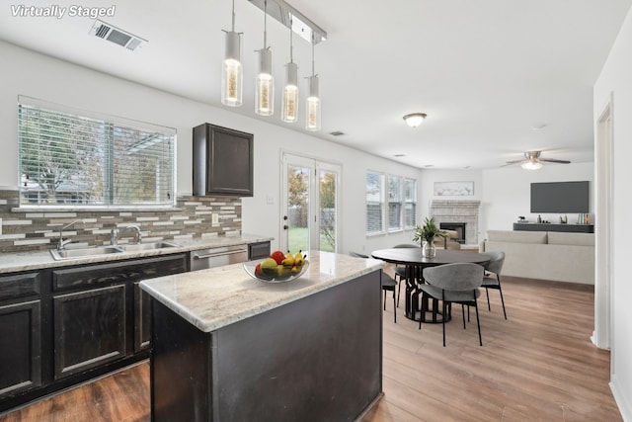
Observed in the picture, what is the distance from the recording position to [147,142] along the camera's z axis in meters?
3.17

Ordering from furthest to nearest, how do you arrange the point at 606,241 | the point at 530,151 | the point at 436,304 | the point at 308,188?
the point at 530,151 → the point at 308,188 → the point at 436,304 → the point at 606,241

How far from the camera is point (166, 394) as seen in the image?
1.45m

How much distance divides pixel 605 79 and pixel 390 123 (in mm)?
2326

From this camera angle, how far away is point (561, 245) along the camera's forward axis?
16.0ft

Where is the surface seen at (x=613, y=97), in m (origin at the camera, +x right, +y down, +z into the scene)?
(2.22, -0.85, 2.28)

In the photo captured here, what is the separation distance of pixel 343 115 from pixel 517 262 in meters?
3.85

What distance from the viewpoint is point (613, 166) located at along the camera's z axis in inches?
88.6

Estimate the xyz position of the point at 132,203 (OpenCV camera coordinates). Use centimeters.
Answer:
(-182, -8, 304)

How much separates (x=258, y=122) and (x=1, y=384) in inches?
138

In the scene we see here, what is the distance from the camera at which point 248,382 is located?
4.17ft

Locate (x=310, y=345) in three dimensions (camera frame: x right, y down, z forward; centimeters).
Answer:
(-3, 68, 156)

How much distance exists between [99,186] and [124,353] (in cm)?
150

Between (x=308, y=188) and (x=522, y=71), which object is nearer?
(x=522, y=71)

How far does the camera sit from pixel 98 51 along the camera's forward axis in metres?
2.44

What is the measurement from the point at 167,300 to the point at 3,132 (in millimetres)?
2243

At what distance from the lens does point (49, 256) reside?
225cm

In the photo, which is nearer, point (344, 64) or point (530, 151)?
point (344, 64)

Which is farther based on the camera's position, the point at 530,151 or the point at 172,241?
the point at 530,151

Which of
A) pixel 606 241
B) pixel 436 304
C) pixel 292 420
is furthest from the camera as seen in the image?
pixel 436 304

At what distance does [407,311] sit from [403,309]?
24cm

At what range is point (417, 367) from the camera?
8.16 ft

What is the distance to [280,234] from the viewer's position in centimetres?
455
